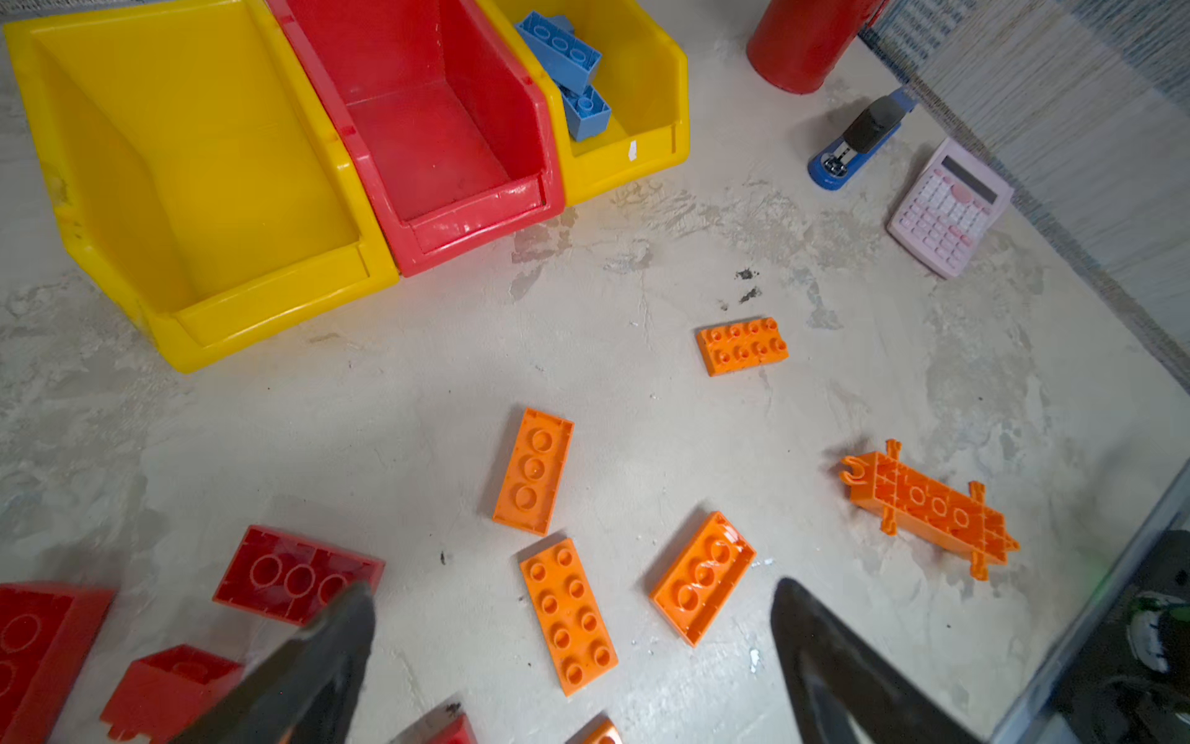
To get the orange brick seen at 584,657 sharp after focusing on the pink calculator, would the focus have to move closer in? Yes.
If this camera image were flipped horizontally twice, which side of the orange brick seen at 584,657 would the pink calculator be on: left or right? Right.
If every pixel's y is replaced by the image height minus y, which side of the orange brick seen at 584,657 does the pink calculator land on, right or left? Right.
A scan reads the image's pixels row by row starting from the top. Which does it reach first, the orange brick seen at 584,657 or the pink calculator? The pink calculator.
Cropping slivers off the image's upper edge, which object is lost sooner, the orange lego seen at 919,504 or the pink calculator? The pink calculator.
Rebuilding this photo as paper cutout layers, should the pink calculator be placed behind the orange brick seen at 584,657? Yes.
